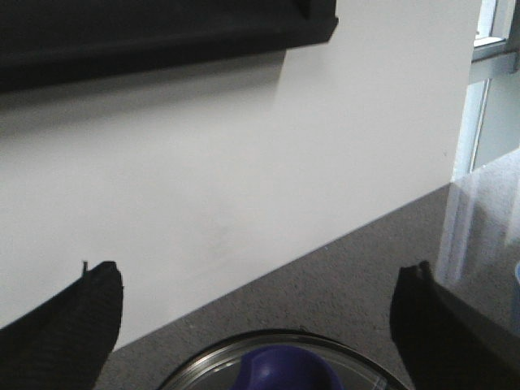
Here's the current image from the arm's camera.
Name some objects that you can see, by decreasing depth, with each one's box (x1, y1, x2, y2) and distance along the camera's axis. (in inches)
black wall shelf: [0, 0, 338, 91], 10.4 in
metal bowl: [160, 331, 406, 390], 10.1 in

